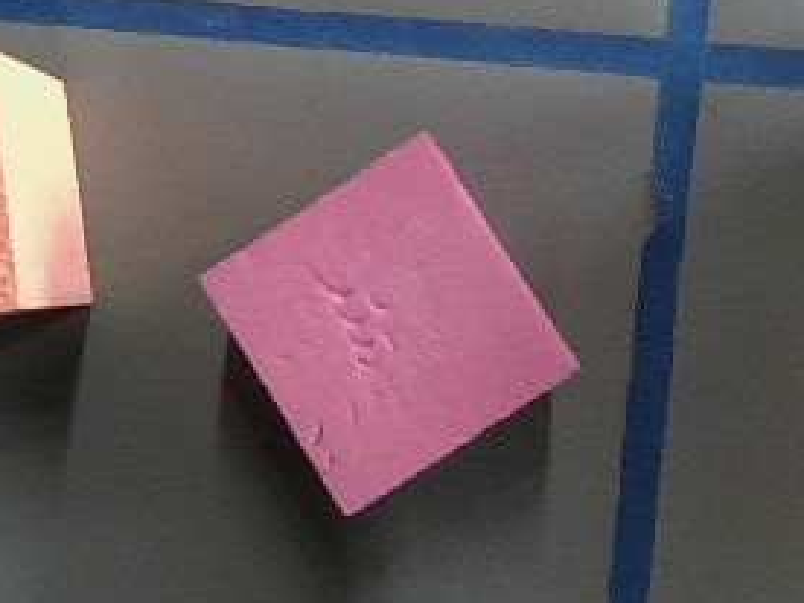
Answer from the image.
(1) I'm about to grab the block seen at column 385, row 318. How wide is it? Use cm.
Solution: Roughly 6 centimetres.
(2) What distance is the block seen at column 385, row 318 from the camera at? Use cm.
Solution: Roughly 29 centimetres.
